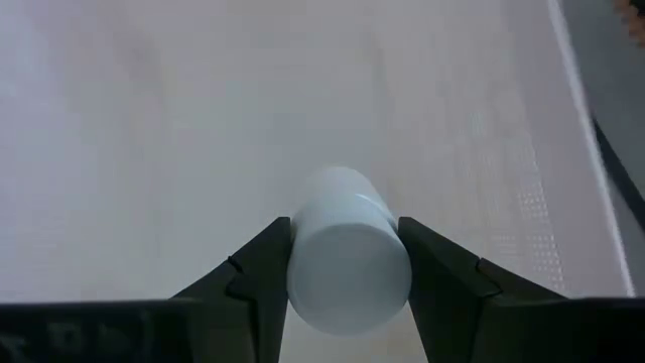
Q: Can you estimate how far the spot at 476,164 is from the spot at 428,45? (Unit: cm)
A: 11.6
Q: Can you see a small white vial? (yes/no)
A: Yes
